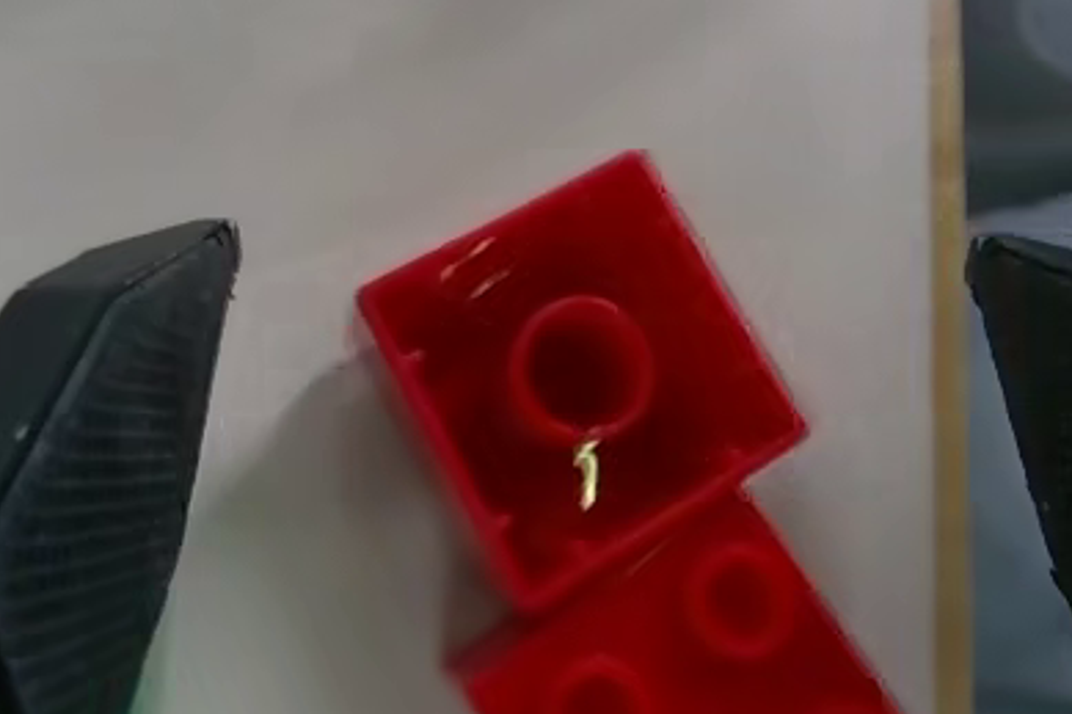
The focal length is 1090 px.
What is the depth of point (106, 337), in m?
0.071
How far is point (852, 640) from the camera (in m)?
0.111
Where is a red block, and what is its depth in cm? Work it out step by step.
Pixel: (569, 343)
Edges: (494, 221), (667, 532)
Apparent span = sqrt((667 - 494)^2 + (532 - 221)^2) = 356 px
Actual span ≈ 3.4 cm
Depth = focal length * actual span / apparent span = 1090 * 3.4 / 356 = 10.4 cm
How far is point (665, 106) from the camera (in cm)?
14.0
